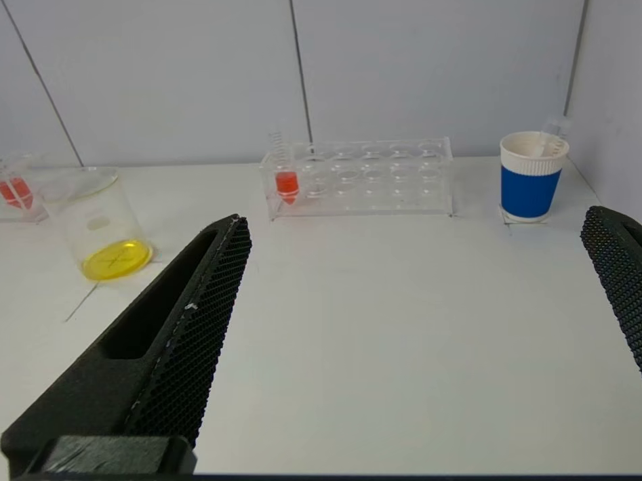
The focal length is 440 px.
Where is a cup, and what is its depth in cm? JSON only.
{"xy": [531, 164], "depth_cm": 48.5}
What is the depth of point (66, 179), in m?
0.49
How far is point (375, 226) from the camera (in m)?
0.55
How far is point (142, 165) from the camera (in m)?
0.74
